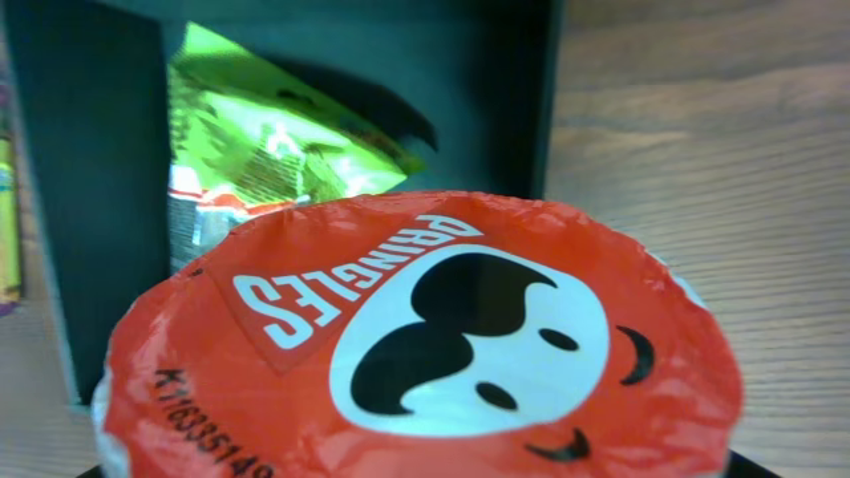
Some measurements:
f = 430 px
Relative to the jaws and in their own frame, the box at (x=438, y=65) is 0.7 centimetres right, 6.1 centimetres up and 14.2 centimetres forward.
